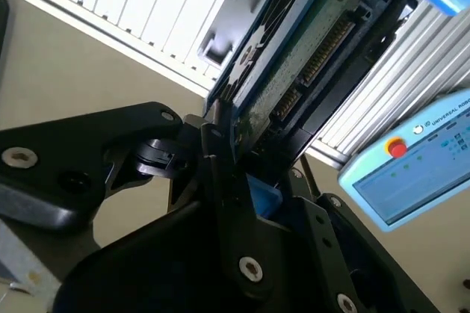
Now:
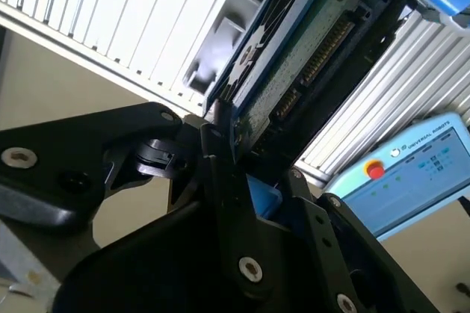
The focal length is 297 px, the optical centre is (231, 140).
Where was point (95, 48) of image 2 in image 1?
[105, 17]
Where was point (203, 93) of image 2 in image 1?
[219, 65]
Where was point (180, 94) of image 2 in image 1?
[194, 68]
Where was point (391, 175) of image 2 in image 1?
[413, 154]
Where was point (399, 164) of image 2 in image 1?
[422, 142]
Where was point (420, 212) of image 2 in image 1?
[441, 195]
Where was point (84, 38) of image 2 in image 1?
[94, 6]
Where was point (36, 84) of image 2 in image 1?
[38, 75]
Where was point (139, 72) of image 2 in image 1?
[151, 43]
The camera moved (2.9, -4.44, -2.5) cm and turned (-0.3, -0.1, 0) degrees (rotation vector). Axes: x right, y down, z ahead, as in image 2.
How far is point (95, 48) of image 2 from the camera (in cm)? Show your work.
Match in image 1: (105, 17)
Lens distortion: small
Corrected for the turn = (105, 17) rotated by (0.3, 0.1, 0) degrees = (105, 15)
Shift in y = 15 − 48 = -33 px
Pixels from centre = 15 − 140 = -125 px
Depth = (focal length × move down − pixels from centre × move ahead) ÷ shift = (297 × (-4.44) − (-125) × (-2.5)) ÷ (-33) = (-1318.68 − 312.5) ÷ (-33) = -1631.18 ÷ (-33) = 49.4 cm
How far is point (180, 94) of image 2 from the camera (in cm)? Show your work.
Match in image 1: (194, 68)
Lens distortion: small
Corrected for the turn = (194, 68) rotated by (0.3, 0.1, 0) degrees = (194, 66)
Shift in y = 66 − 94 = -28 px
Pixels from centre = 66 − 140 = -74 px
Depth = (focal length × move down − pixels from centre × move ahead) ÷ shift = (297 × (-4.44) − (-74) × (-2.5)) ÷ (-28) = (-1318.68 − 185) ÷ (-28) = -1503.68 ÷ (-28) = 53.7 cm
